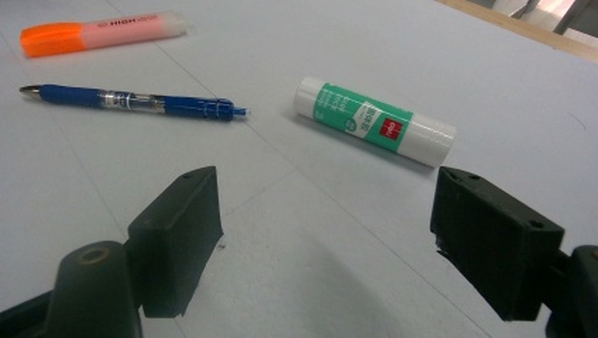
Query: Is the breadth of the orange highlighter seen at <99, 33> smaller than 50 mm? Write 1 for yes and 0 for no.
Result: 1
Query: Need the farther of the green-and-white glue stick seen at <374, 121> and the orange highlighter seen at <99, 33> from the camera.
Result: The orange highlighter
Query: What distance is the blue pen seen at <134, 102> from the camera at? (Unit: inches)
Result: 7.7 in
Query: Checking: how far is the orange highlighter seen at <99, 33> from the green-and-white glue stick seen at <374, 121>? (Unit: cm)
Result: 22.7 cm
